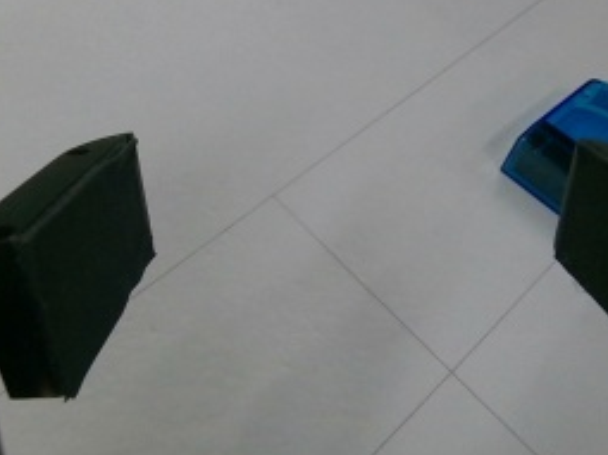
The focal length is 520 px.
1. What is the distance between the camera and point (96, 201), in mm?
I'd say 83 millimeters.
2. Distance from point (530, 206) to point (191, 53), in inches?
Roughly 6.6 inches in a straight line.
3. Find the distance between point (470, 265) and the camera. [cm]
19.1 centimeters or so.
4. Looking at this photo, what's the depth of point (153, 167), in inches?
It's roughly 8.4 inches from the lens.
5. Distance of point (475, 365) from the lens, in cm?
I'd say 17.3 centimeters.
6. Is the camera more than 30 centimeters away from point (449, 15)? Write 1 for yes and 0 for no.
0
